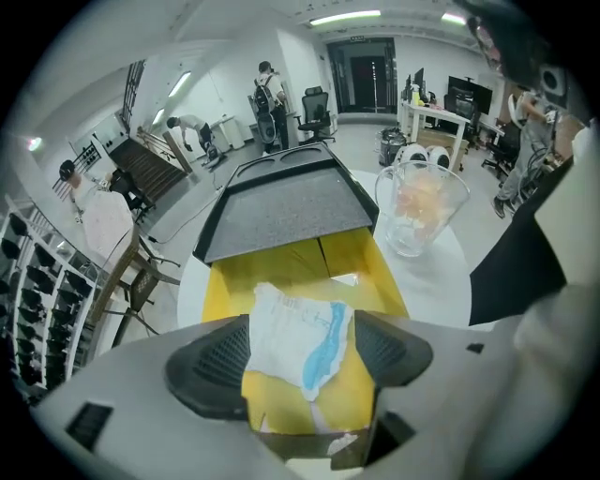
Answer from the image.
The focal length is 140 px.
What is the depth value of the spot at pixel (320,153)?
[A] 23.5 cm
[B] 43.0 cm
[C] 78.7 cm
[A] 23.5 cm

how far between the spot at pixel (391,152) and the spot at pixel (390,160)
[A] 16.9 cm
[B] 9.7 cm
[B] 9.7 cm

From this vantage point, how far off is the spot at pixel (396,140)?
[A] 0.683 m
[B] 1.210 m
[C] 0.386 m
[B] 1.210 m

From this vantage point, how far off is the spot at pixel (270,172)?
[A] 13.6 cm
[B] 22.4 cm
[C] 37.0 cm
[B] 22.4 cm

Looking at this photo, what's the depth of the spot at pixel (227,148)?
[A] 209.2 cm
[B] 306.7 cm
[B] 306.7 cm

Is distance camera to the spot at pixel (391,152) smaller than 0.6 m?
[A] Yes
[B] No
[B] No

